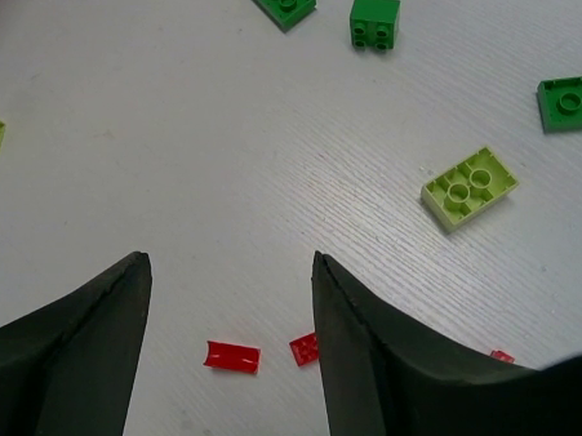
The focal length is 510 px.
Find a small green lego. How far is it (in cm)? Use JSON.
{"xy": [479, 181], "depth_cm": 32.0}
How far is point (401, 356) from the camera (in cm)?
7.6
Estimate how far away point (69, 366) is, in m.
0.083
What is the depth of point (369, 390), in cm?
8.0
